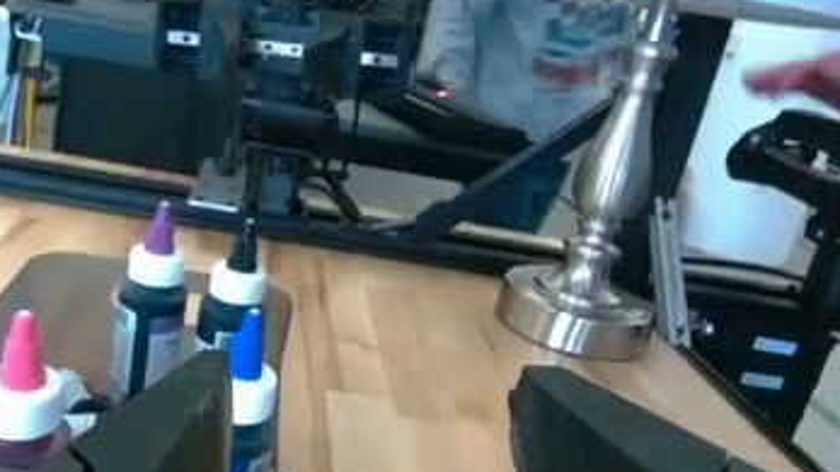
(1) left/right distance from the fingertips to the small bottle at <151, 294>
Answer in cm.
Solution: left by 8.9
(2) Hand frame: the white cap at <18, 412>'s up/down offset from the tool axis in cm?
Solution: down by 8.3
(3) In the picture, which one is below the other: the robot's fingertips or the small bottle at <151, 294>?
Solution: the robot's fingertips
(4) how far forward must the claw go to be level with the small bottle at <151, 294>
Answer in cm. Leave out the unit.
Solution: 26.3
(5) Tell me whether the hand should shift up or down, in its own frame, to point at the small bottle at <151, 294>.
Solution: down
